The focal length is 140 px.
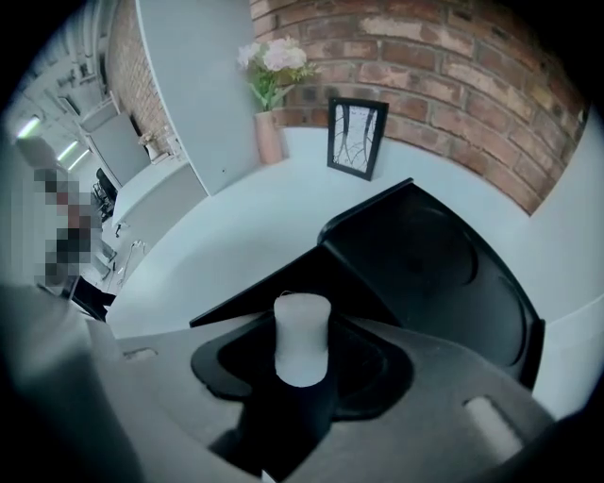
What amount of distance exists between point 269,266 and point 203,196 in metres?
0.27

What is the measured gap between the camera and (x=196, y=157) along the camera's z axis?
22.0cm

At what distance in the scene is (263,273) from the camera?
0.18 meters

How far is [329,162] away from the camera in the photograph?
313 mm

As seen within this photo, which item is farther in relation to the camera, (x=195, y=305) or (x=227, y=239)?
(x=227, y=239)

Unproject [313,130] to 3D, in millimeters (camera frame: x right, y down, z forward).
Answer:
(24, -268, 293)

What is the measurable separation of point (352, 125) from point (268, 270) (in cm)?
29.5

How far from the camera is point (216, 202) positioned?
0.28 meters

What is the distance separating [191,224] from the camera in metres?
0.25

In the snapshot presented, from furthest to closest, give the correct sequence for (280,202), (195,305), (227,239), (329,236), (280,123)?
(280,123)
(280,202)
(227,239)
(195,305)
(329,236)

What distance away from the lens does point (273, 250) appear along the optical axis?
0.663 feet

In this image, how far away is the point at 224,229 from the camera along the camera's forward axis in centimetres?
23.2

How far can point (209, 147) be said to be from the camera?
0.23 metres

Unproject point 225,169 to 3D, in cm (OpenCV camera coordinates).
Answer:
(-18.4, -17.0, 29.0)

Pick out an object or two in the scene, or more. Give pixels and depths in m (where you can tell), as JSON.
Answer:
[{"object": "black box", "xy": [444, 264]}, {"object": "white table", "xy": [218, 246], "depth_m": 0.212}]

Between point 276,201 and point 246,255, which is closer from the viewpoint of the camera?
point 246,255

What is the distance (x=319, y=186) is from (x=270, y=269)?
19.6 cm

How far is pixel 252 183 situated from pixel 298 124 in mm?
247
